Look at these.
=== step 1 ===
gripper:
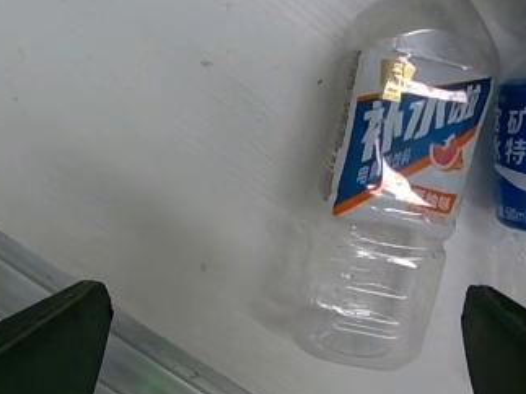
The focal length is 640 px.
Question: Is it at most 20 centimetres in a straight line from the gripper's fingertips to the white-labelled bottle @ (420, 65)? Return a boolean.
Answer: true

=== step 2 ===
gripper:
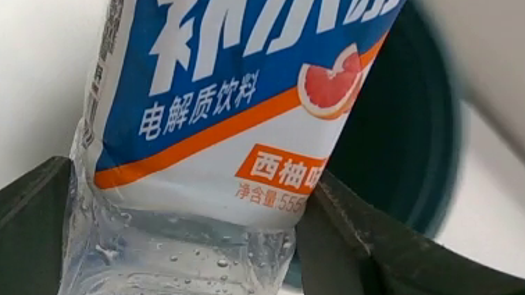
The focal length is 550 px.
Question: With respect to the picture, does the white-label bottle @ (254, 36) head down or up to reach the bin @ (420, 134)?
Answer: down

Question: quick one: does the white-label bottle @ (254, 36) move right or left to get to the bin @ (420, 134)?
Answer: right

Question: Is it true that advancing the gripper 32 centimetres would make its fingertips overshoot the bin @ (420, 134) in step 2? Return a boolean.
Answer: true

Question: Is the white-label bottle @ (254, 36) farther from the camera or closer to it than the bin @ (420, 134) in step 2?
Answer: closer

